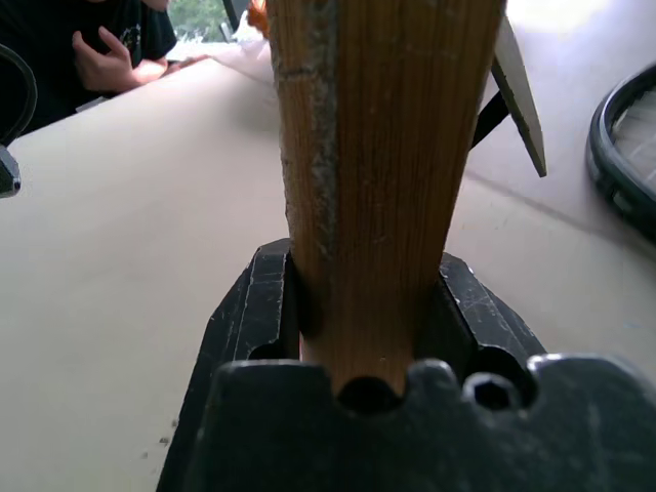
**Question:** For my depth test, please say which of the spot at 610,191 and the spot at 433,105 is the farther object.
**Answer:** the spot at 610,191

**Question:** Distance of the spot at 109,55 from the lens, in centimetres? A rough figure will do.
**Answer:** approx. 79 cm

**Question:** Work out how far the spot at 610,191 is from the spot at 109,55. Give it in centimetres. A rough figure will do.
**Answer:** approx. 89 cm

